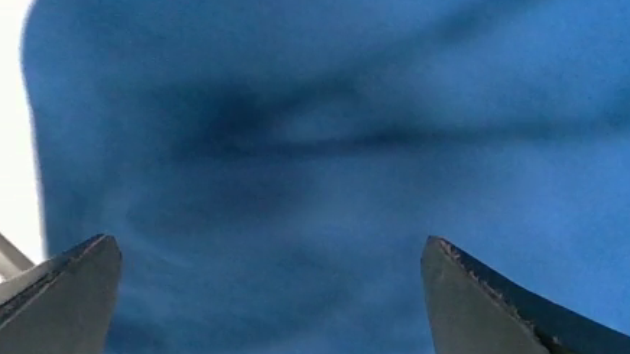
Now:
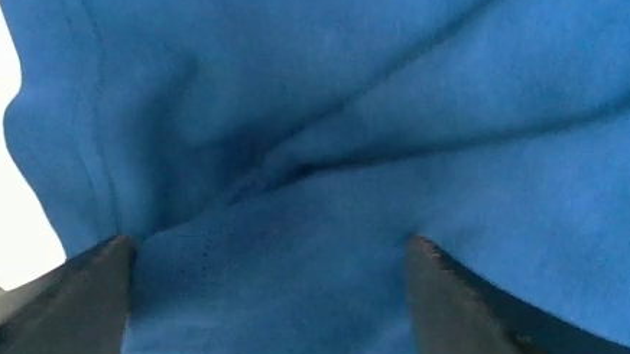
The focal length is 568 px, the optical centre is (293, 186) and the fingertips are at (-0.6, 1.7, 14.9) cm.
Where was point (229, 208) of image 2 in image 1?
[220, 168]
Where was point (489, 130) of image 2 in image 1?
[481, 127]
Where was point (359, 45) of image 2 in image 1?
[363, 29]
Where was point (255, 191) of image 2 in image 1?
[246, 152]
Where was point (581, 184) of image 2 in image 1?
[565, 188]
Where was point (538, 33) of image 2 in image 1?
[539, 42]
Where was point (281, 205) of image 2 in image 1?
[271, 171]
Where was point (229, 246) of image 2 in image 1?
[220, 205]
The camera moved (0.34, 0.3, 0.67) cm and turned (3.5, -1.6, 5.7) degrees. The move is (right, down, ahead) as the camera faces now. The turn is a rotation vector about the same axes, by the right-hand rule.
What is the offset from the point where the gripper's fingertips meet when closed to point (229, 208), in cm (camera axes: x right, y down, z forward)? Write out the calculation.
Match in image 1: (220, 168)
Lens distortion: small
Corrected for the turn = (220, 168) rotated by (-3.5, 1.6, -5.7) degrees = (236, 209)
Shift in x = 236 - 229 = 7 px, too small to triangulate
Depth by eye: about 15.5 cm
Right of the camera = (x - centre x) * depth / focal length = (229 - 293) * 15.5 / 568 = -1.7 cm
Down from the camera = (y - centre y) * depth / focal length = (208 - 186) * 15.5 / 568 = 0.6 cm
Offset = (right, down, depth) - fingertips = (-1.7, 0.6, 15.5) - (-0.6, 1.7, 14.9) = (-1.1, -1.1, 0.6) cm
Between the fingers? maybe
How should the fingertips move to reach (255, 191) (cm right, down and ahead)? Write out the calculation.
Match in image 1: (246, 152)
Lens distortion: small
Corrected for the turn = (246, 152) rotated by (-3.5, 1.6, -5.7) degrees = (261, 191)
Shift in x = 261 - 255 = 6 px, too small to triangulate
Depth by eye: about 15.5 cm
Right of the camera = (x - centre x) * depth / focal length = (255 - 293) * 15.5 / 568 = -1.0 cm
Down from the camera = (y - centre y) * depth / focal length = (191 - 186) * 15.5 / 568 = 0.1 cm
Offset = (right, down, depth) - fingertips = (-1.0, 0.1, 15.5) - (-0.6, 1.7, 14.9) = (-0.4, -1.6, 0.6) cm
Between the fingers? no
